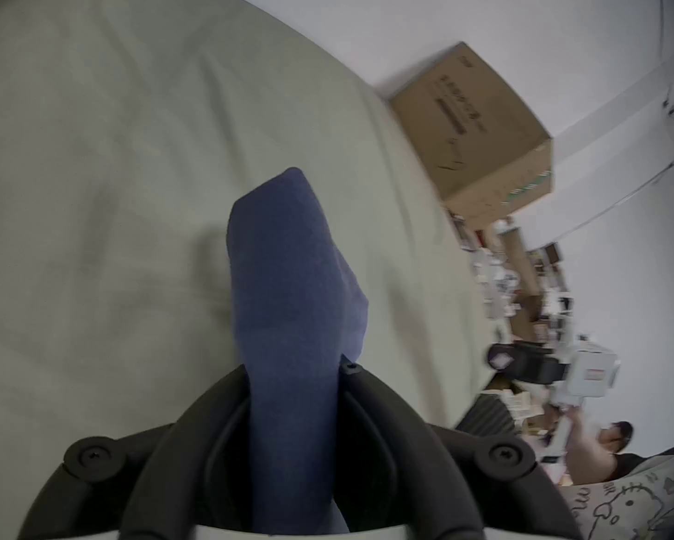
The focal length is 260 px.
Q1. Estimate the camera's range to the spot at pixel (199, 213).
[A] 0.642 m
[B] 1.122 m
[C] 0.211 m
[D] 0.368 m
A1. C

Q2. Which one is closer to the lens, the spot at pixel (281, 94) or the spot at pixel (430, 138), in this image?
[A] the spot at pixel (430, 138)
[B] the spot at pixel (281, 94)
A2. B

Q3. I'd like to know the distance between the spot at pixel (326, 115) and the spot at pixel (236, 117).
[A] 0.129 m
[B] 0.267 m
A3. B

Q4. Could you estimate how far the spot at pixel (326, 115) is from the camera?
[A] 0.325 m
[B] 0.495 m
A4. B

